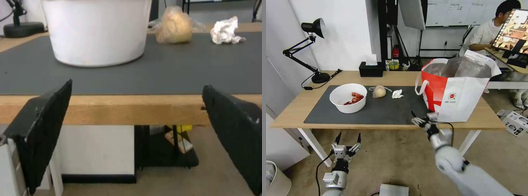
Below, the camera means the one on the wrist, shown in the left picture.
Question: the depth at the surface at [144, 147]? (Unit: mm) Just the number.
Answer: 1244

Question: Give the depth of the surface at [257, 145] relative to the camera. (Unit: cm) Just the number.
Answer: 8.1

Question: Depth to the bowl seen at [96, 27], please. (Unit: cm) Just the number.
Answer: 26.7

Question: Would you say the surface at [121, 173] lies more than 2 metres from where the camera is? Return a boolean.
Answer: False

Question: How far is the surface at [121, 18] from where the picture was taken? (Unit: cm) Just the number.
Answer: 27.4

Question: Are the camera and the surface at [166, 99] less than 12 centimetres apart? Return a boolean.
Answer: False

